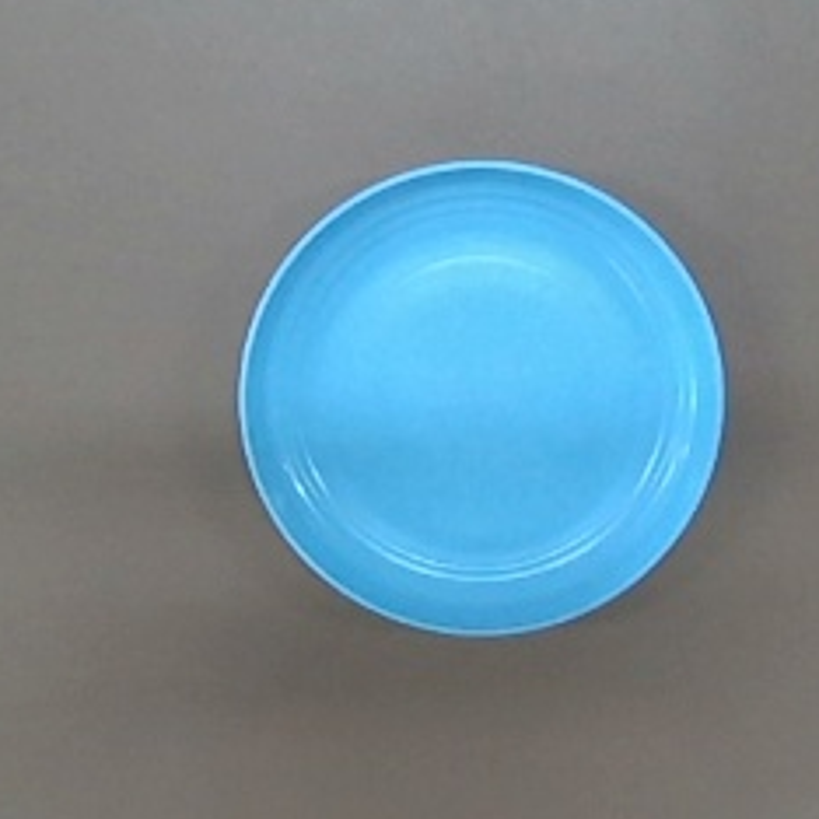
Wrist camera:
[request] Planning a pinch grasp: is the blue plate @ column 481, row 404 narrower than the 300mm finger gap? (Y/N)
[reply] Y.
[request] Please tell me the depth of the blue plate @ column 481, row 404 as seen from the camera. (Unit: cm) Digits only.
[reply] 56.7
